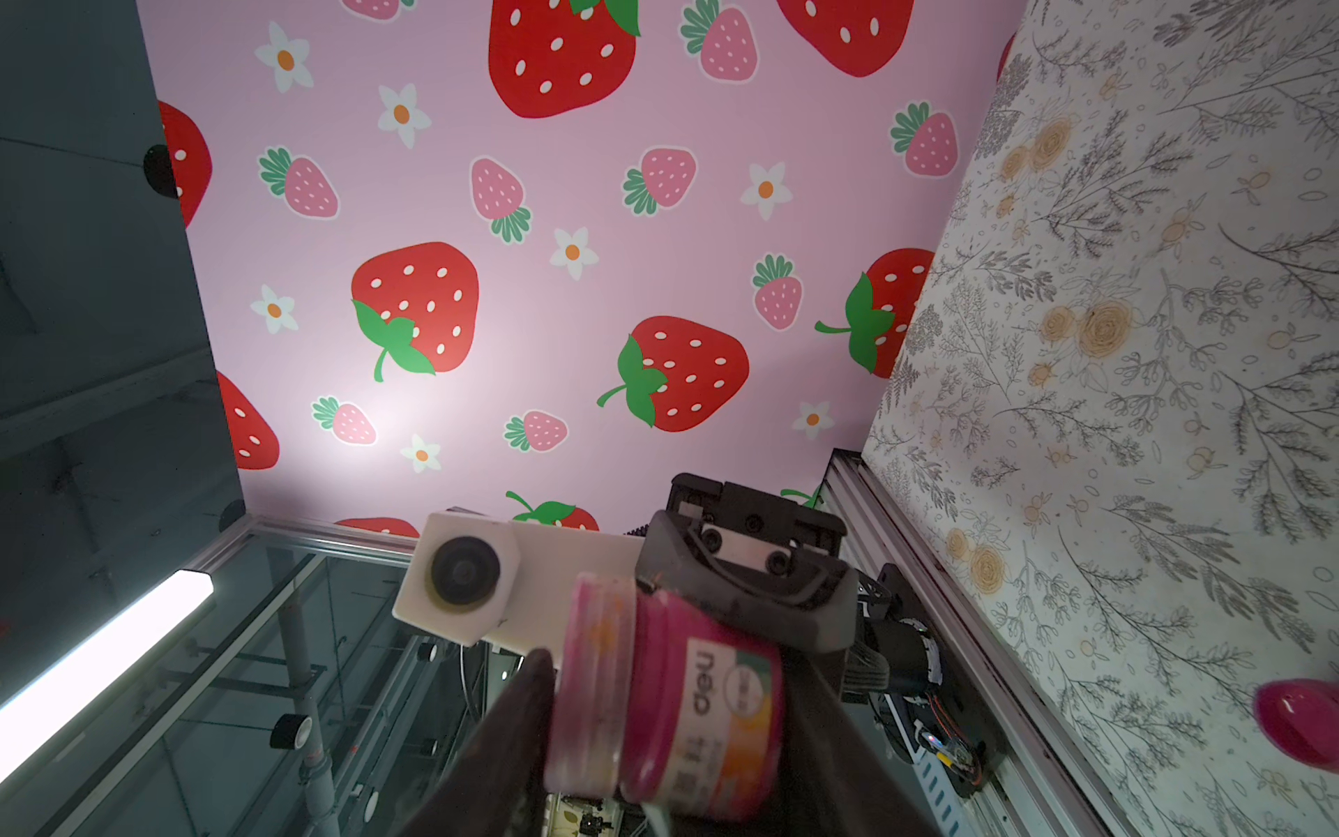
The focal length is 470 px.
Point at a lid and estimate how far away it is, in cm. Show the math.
Position in the image: (587, 681)
Edge pixels: (558, 680), (629, 691)
Span in pixels = √((629 - 558)² + (691 - 680)²) = 72 px
Actual span ≈ 1.1 cm
Distance from the camera = focal length · actual span / span in pixels = 470 · 1.1 / 72 = 7.2 cm
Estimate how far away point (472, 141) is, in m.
0.564
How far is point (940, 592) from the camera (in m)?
0.457
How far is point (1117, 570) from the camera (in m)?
0.304
